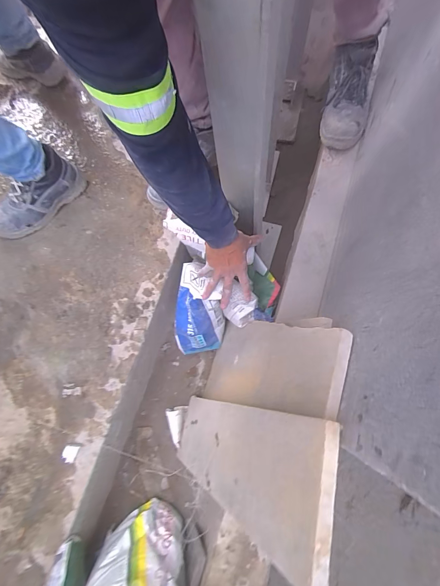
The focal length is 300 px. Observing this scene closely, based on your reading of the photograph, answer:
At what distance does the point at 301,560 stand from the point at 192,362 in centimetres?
62.7

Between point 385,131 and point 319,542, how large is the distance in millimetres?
675

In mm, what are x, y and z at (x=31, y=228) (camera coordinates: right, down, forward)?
(-523, -178, 818)

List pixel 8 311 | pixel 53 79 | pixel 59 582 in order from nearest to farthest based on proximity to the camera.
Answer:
1. pixel 59 582
2. pixel 8 311
3. pixel 53 79

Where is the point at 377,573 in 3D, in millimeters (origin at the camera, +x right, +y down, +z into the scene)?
(340, 606, 637)

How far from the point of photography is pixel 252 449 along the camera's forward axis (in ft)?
1.529

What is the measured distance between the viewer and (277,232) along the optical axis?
3.232ft

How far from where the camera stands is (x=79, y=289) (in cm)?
78.1

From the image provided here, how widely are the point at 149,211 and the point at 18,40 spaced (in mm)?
566

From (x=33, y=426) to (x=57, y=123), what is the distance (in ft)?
2.958

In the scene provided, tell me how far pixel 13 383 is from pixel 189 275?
1.685 feet

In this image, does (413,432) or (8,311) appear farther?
(8,311)

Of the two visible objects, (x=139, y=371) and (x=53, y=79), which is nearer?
(x=139, y=371)

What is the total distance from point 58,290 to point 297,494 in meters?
0.738

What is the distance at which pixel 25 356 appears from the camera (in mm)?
747

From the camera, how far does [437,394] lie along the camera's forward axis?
0.205 m

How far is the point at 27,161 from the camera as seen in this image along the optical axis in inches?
27.27

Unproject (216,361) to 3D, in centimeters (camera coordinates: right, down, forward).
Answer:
(-1.1, 20.4, 87.8)

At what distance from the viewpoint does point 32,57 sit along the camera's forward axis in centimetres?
90.9

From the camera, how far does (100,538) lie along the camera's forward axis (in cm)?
78.2

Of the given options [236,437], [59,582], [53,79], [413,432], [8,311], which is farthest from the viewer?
[53,79]

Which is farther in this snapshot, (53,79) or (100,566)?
(53,79)

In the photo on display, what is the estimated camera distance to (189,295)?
72.6 cm
